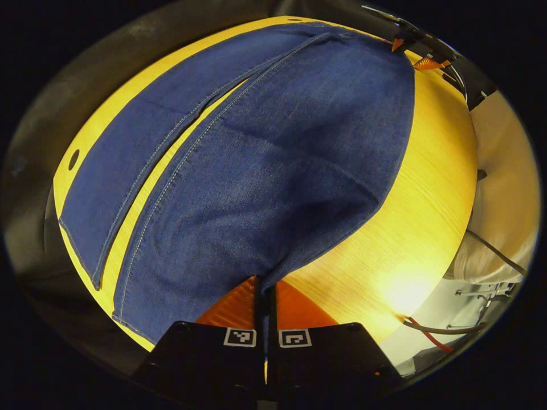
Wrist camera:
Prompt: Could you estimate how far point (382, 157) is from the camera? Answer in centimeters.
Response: 13.3

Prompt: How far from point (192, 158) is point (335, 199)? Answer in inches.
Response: 5.4

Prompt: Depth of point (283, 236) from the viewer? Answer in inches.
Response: 5.3

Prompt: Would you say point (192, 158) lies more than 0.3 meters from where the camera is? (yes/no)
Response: no

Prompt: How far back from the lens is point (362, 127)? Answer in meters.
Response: 0.139

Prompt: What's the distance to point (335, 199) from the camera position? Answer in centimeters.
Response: 13.4

